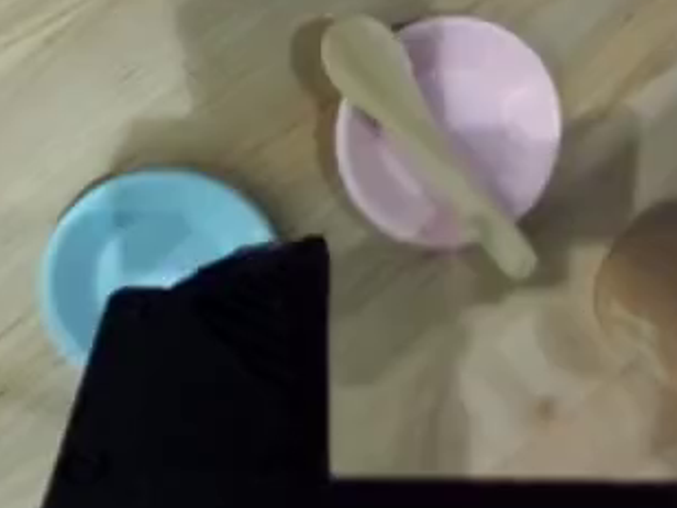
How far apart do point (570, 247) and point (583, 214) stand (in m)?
0.01

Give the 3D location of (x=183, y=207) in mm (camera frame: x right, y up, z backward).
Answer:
(-51, 15, -265)

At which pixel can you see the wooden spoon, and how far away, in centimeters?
(429, 146), 26.4 centimeters

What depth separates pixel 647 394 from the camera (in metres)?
0.33

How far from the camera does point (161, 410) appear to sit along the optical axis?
0.12 m

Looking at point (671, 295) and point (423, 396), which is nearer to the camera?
point (671, 295)

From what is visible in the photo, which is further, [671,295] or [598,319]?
[598,319]

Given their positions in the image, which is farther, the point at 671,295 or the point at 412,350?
the point at 412,350

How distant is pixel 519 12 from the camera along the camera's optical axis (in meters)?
0.27

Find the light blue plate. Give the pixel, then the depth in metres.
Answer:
[148,251], 0.269 metres

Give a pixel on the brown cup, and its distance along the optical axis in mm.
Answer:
(669, 291), 269 mm

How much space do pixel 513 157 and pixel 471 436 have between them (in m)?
0.11

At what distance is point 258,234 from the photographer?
26.8cm

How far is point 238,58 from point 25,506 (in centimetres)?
17.7

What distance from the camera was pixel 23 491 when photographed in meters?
0.29

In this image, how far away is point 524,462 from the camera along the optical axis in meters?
0.33

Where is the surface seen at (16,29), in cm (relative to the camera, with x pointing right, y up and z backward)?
(-10.0, 7.0, -24.4)

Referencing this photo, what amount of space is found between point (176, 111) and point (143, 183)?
0.03 meters

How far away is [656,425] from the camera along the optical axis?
0.34 metres

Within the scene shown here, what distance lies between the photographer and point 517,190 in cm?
28.1
